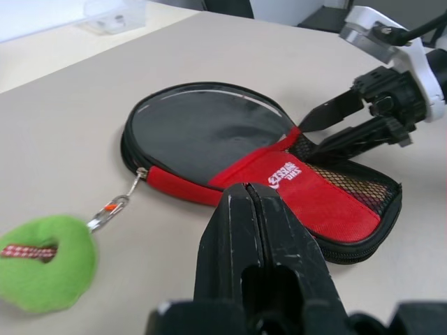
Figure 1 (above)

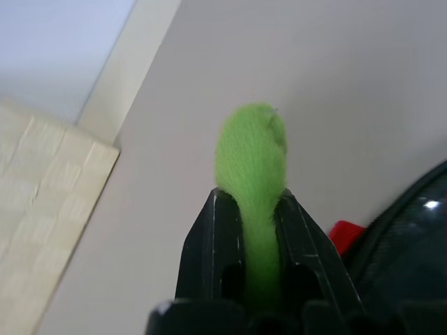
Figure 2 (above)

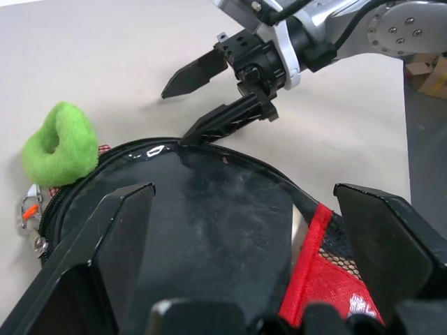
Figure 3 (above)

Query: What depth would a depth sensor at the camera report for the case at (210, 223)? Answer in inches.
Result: I'd say 7.9 inches.
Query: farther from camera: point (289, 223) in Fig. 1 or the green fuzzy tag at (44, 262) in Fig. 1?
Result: The more distant is the green fuzzy tag at (44, 262) in Fig. 1.
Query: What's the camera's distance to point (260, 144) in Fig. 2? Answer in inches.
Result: About 3.0 inches.
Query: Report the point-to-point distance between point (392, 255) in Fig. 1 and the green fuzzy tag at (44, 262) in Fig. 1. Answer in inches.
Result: 9.7 inches
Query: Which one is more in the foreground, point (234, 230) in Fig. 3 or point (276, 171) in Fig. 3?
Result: Point (234, 230) in Fig. 3 sits closer.
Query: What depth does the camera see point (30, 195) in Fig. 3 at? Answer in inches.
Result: The camera is 7.4 inches from point (30, 195) in Fig. 3.
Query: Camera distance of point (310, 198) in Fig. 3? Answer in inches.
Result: It's about 8.8 inches away.
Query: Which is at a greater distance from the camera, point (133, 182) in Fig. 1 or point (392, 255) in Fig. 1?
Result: It's point (133, 182) in Fig. 1.
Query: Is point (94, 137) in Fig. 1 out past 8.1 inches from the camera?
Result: Yes
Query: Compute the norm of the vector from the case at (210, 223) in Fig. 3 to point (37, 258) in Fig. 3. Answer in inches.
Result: That's roughly 4.3 inches.
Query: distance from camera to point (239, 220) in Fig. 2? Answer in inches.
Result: About 2.7 inches.
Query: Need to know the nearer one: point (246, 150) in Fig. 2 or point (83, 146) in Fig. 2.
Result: The closer one is point (246, 150) in Fig. 2.
